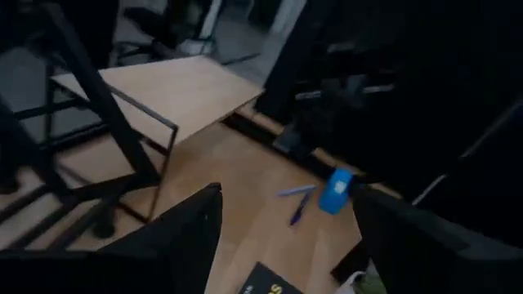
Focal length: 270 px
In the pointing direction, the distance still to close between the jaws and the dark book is 20.6cm.
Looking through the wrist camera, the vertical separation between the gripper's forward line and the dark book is 26.6cm down.
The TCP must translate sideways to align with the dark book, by 0.9cm to the left.
